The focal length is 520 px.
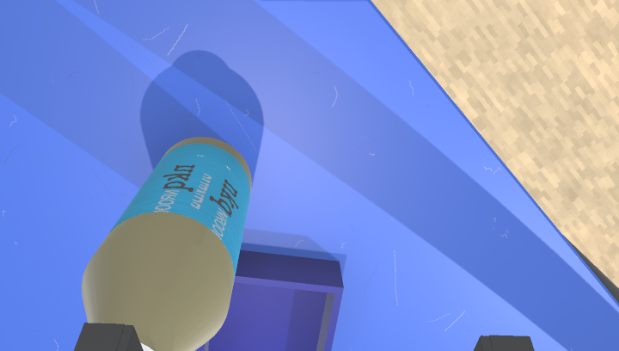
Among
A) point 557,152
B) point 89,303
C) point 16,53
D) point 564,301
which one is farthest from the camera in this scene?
point 557,152

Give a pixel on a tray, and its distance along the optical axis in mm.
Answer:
[274,327], 403 mm

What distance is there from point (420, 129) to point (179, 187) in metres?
0.170

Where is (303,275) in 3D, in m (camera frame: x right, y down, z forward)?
(-0.005, 0.070, 0.361)

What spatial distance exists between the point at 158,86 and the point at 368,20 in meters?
0.140

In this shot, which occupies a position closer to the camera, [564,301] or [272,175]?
[272,175]

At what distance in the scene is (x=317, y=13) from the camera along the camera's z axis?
32.4 cm

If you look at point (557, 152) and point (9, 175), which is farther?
point (557, 152)

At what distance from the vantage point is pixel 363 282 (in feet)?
1.294

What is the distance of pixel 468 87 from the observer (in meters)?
1.010

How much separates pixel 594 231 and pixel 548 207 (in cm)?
12.6

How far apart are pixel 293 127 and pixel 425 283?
0.521 feet

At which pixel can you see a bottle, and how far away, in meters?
(174,254), 0.215 meters

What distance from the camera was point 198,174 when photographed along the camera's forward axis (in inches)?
11.31

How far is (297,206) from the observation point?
37.0 centimetres

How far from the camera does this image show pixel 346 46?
0.332 m

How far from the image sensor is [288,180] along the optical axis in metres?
0.363

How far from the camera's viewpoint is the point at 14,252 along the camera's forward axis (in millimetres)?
376

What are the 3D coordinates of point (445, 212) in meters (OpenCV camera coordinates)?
(0.098, 0.026, 0.375)
